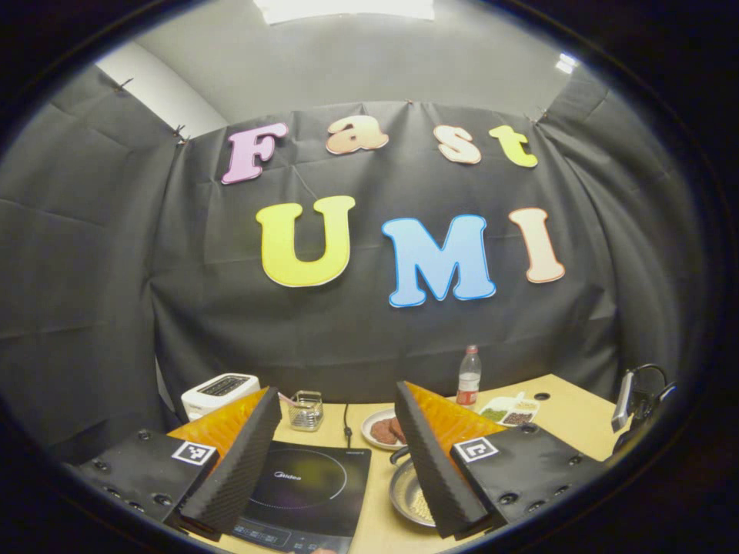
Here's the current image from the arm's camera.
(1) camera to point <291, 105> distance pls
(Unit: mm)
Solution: Maybe 1821 millimetres.
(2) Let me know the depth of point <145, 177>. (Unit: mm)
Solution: Point <145, 177> sits about 700 millimetres away.
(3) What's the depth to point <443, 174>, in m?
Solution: Roughly 0.831 metres from the viewpoint.
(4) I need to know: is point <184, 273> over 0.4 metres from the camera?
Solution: yep
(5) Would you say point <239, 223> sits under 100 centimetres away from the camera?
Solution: yep
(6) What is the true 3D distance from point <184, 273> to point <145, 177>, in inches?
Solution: Roughly 24.6 inches.
